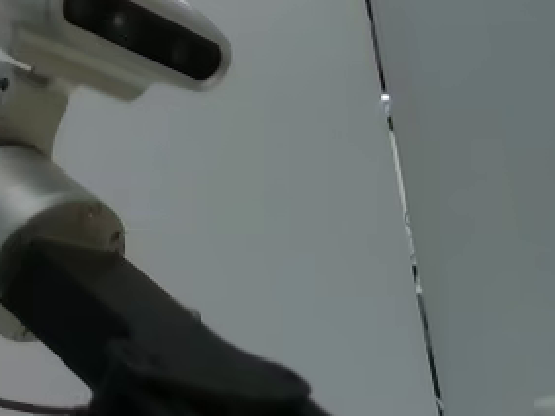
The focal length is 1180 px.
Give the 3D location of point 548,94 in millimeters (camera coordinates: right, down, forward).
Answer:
(193, -81, 832)

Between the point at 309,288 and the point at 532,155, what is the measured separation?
0.222 metres

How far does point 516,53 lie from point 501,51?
18 millimetres

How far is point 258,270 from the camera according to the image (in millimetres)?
954

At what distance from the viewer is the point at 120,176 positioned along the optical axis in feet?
3.048

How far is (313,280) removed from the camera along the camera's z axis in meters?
0.968

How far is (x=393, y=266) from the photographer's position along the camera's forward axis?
0.993 meters

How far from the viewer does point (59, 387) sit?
891 millimetres

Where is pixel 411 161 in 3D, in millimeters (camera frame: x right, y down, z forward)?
(113, -40, 992)

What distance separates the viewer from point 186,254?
93.7cm

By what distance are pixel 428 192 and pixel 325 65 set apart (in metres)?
0.140

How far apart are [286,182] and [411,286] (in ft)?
0.457

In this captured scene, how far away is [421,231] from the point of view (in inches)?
39.01

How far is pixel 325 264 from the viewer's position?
0.974m

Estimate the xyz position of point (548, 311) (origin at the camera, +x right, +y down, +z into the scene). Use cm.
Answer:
(19.9, 7.6, 85.6)

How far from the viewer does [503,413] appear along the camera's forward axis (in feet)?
3.007

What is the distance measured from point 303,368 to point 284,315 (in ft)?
0.148
